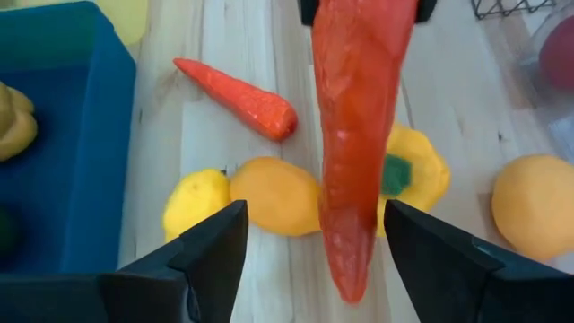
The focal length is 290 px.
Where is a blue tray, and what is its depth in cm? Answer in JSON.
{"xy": [66, 62], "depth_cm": 31.9}
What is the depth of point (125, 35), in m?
0.326
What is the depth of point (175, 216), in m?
0.219
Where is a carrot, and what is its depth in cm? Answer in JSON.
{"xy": [262, 109], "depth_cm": 25.4}
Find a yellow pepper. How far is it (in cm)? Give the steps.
Position in the image: (200, 197)
Endpoints: (163, 218), (226, 178)
Size in pixels = sqrt((226 - 163)**2 + (218 - 178)**2) = 75 px
Physical size ~ 5.6 cm
Distance from the camera = focal length * physical size / size in pixels = 290 * 5.6 / 75 = 21.7 cm
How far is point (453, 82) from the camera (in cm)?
27.8
